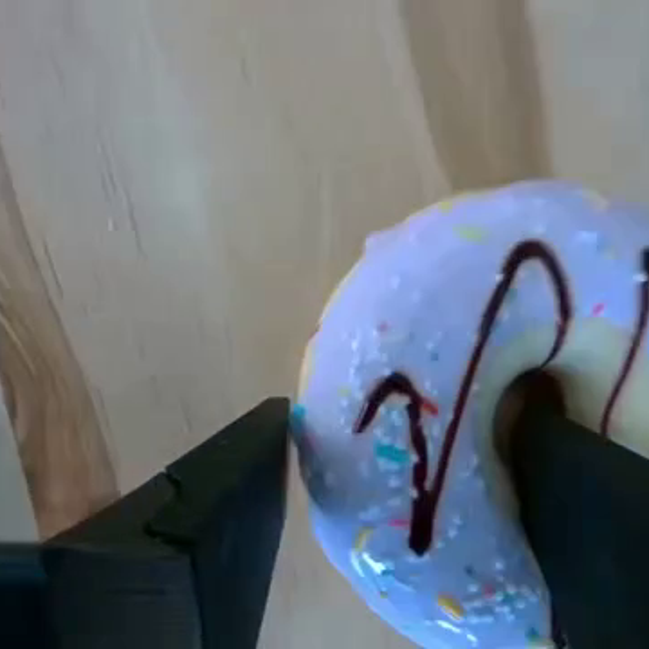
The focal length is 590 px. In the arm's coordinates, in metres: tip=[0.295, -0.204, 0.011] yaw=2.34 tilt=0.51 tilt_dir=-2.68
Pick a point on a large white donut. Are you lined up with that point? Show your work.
Large white donut: pixel (550, 343)
Going straight down, the gripper lands at: (409, 431)
Error right in the image: about 0.020 m
Error up in the image: about 0.015 m
Image right, in the arm's axes = (cos(yaw), sin(yaw)) = (cos(2.34), sin(2.34)) = (-0.696, 0.718)
Image up, in the arm's axes = (-sin(yaw), cos(yaw)) = (-0.718, -0.696)
Move = error right * image right + error up * image up = 0.020 * (-0.696, 0.718) + 0.015 * (-0.718, -0.696) = (-0.025, 0.004) m
New position = tip + move = (0.295, -0.204) + (-0.025, 0.004) = (0.270, -0.200) m
Distance to move = sqrt((-0.025)^2 + 0.004^2) = 0.025 m
Lined up (within 0.02 m)? 0.025 >= 0.02, so no
